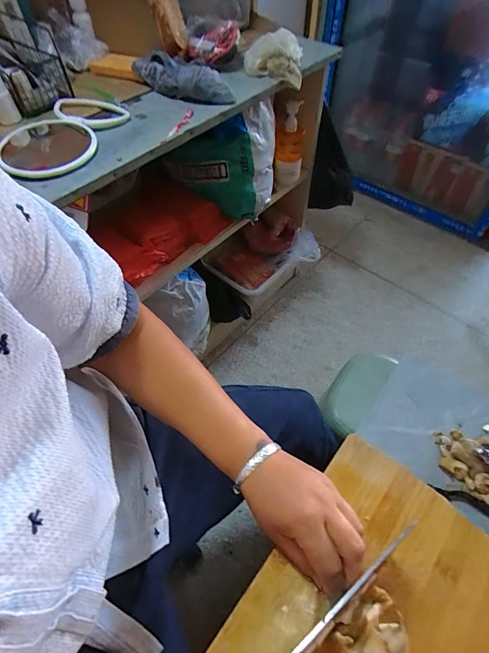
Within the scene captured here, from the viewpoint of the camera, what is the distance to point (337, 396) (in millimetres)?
834

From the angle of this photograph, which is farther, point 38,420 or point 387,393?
point 387,393

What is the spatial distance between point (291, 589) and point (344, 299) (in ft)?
3.944

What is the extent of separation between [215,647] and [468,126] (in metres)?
1.951

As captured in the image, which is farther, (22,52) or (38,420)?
(22,52)

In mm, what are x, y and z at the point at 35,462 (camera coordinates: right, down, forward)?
(-111, 72, 188)

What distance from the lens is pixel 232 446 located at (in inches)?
12.84

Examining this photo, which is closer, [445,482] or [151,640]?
[151,640]

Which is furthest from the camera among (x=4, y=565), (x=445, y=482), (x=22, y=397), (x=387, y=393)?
(x=387, y=393)

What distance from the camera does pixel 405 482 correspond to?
1.126ft

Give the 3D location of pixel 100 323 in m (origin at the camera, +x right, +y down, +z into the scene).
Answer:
(-0.115, -0.002, 0.283)

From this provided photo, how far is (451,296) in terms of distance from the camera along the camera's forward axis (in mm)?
1585

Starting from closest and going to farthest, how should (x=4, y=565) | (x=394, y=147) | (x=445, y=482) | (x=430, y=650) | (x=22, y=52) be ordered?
(x=4, y=565) < (x=430, y=650) < (x=445, y=482) < (x=22, y=52) < (x=394, y=147)

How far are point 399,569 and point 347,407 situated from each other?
1.750 feet

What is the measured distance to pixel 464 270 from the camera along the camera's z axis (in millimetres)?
1605

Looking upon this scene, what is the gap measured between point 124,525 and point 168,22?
35.31 inches

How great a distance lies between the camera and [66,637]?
222mm

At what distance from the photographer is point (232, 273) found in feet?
3.899

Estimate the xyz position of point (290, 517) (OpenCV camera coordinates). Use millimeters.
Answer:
(37, 151, 281)

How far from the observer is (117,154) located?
0.589 m

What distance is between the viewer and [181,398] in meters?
0.334

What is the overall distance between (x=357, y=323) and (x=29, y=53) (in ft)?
3.939

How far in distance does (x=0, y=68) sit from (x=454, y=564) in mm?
948
